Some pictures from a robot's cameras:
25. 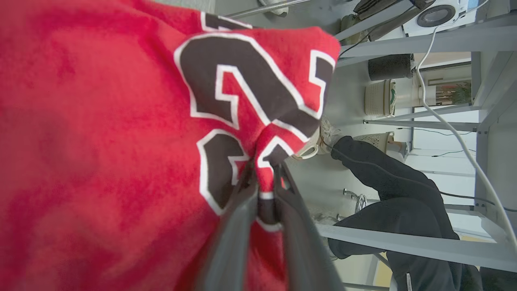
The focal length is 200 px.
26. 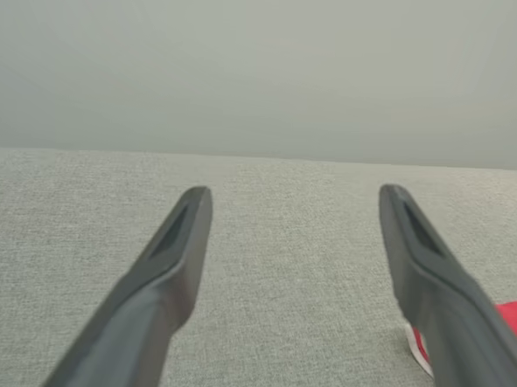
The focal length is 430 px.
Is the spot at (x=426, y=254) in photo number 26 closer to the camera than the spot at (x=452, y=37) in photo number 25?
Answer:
Yes.
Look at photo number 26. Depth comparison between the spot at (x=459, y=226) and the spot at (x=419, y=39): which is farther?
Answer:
spot at (x=419, y=39)
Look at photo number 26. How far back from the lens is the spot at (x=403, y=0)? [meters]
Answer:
0.575
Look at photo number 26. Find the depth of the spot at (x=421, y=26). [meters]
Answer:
0.601
